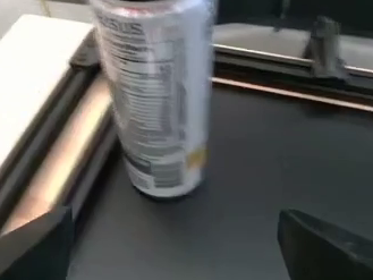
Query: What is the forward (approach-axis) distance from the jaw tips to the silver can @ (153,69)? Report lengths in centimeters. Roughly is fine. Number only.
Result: 8
